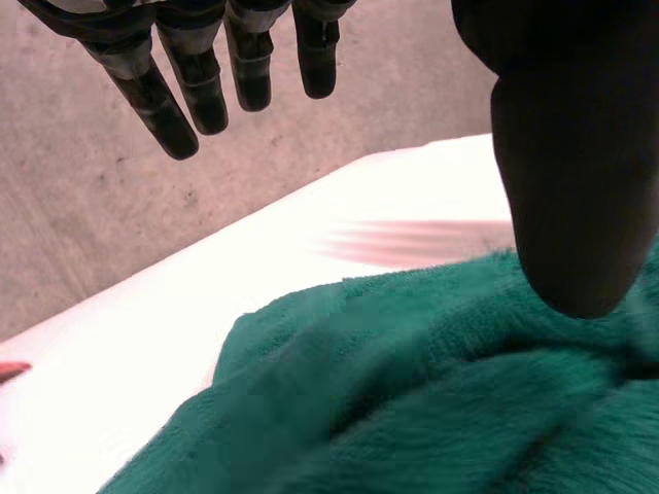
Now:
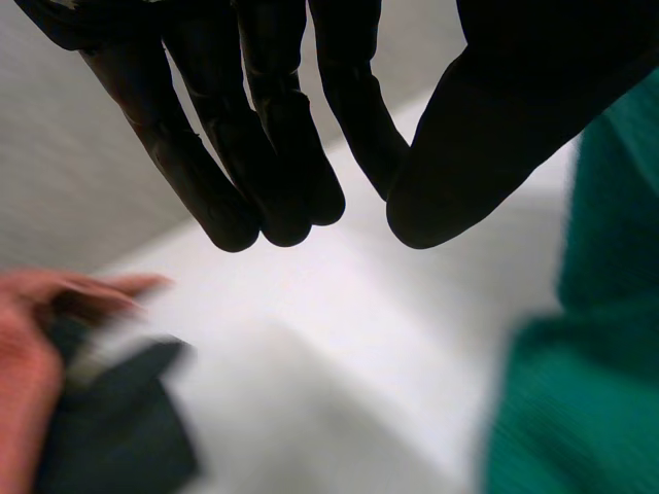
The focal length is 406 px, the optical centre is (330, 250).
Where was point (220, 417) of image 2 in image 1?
out of view
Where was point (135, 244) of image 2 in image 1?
[6, 324]
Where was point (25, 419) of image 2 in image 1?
out of view
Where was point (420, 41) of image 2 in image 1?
[332, 115]
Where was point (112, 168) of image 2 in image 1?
out of view
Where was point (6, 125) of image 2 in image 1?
out of view
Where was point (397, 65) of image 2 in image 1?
[310, 136]
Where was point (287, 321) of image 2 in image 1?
[122, 412]
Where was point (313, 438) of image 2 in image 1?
out of view
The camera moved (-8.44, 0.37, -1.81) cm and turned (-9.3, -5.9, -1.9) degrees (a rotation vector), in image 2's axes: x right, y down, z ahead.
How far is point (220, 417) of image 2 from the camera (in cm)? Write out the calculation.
Same point in image 1: out of view, so can't triangulate
Estimated depth ≈ 25.8 cm
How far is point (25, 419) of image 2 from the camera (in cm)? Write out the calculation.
Same point in image 1: out of view, so can't triangulate
Estimated depth ≈ 22.0 cm
